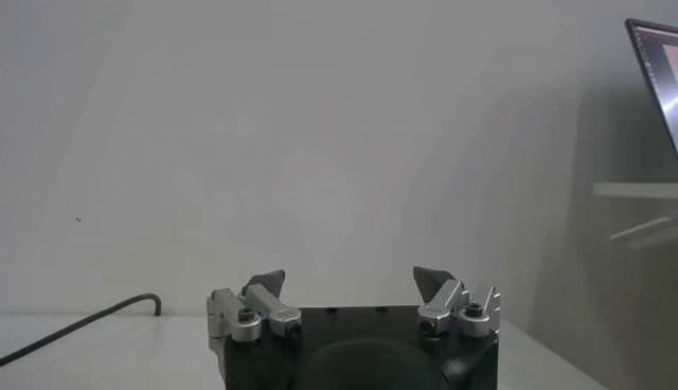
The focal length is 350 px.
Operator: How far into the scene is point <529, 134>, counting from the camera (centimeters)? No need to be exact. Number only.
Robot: 54
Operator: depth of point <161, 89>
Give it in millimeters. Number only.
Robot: 471
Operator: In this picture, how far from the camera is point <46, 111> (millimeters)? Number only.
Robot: 455
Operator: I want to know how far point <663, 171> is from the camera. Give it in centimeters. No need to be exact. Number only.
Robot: 57
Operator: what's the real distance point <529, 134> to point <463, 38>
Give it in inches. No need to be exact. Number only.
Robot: 7
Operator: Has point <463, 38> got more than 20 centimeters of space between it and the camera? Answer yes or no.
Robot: yes
